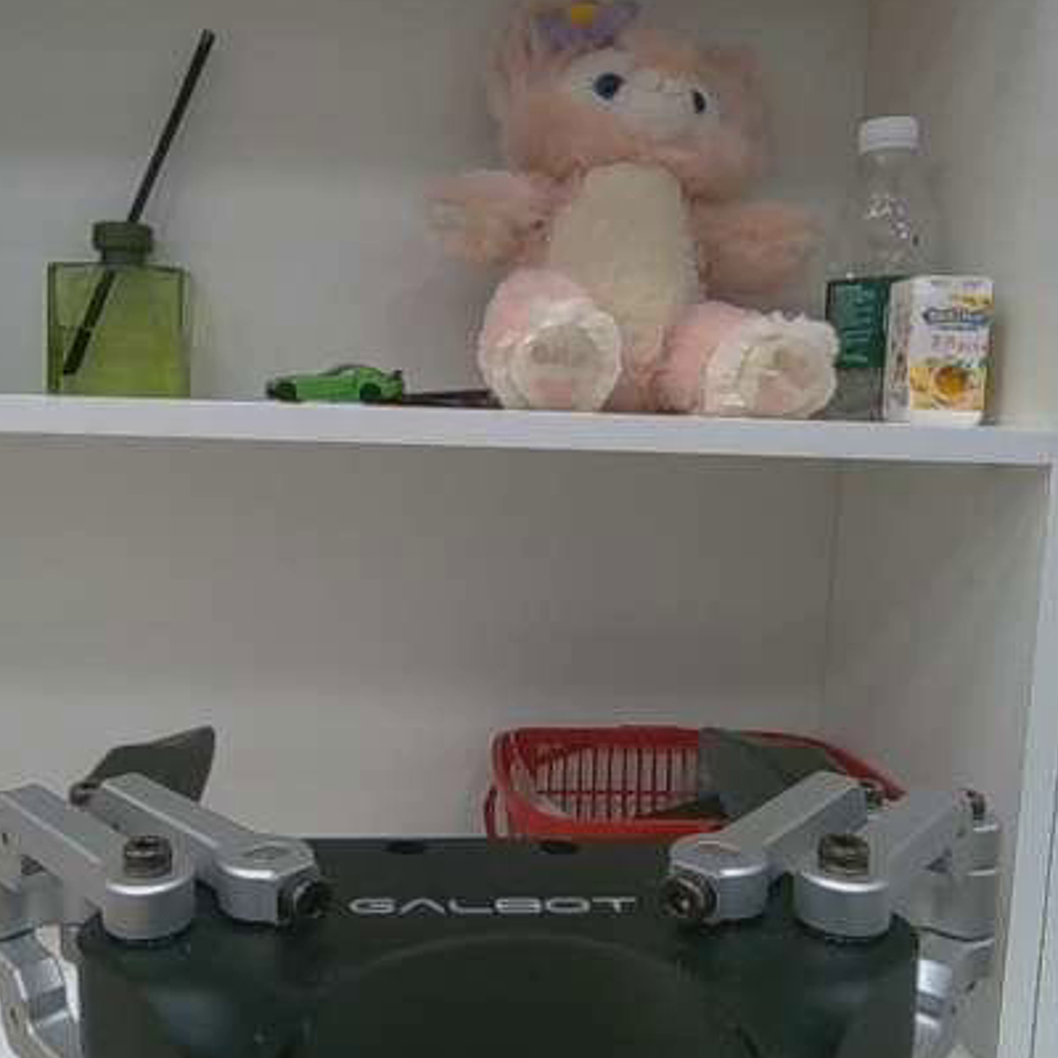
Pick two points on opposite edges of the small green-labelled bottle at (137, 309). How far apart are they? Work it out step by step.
True span ~ 9.3 cm
Edge pixels: (48, 309), (189, 309)
Span in pixels = 189 - 48 = 141 px
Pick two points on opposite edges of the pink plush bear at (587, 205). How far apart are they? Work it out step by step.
True span ~ 22.9 cm
Edge pixels: (435, 201), (802, 213)
Span in pixels = sqrt((802 - 435)**2 + (213 - 201)**2) = 367 px
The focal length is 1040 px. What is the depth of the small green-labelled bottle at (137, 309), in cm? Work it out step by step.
Depth = focal length * true span / span in pixels = 1040 * 9.3 / 141 = 68.6 cm
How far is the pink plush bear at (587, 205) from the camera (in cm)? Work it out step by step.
Depth = focal length * true span / span in pixels = 1040 * 22.9 / 367 = 64.9 cm
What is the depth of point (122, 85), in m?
0.713
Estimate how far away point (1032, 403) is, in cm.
53.8
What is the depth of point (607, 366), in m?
0.538
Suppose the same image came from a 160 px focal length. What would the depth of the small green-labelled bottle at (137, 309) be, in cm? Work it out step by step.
Depth = focal length * true span / span in pixels = 160 * 9.3 / 141 = 10.6 cm
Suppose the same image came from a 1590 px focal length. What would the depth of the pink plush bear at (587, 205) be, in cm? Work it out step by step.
Depth = focal length * true span / span in pixels = 1590 * 22.9 / 367 = 99.2 cm
